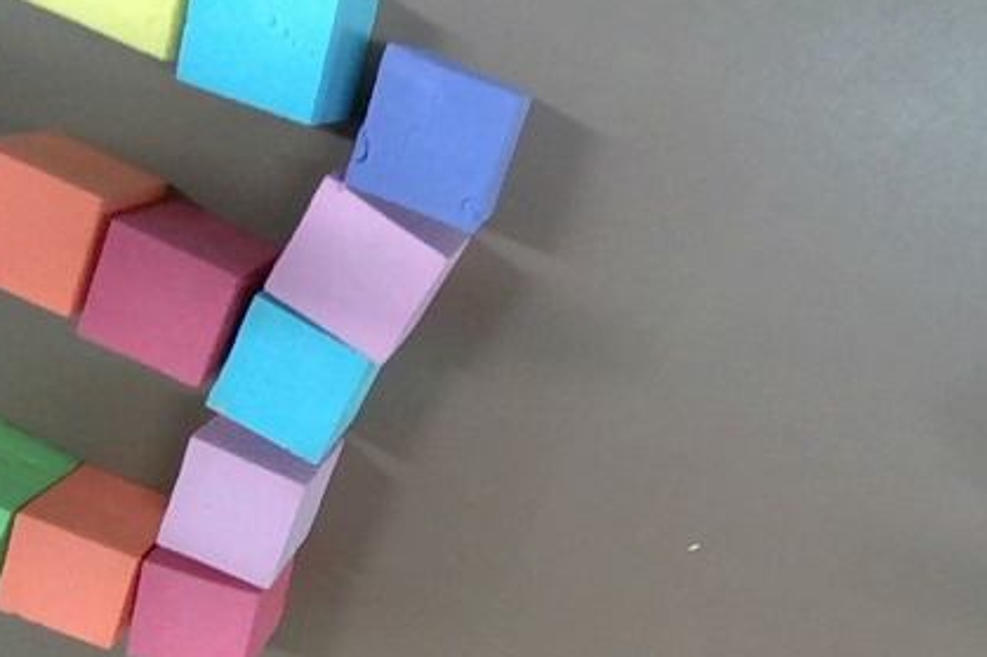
Operator: Moving your eyes downward from the top of the picture, which do you hit first: the light blue block @ (290,385) or the pink block @ (363,267)? Answer in JSON.
Robot: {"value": "the pink block"}
Operator: Which of the image's two halves, right or left, should you print if you want the light blue block @ (290,385) out of the print? Answer in JSON.
Robot: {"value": "right"}
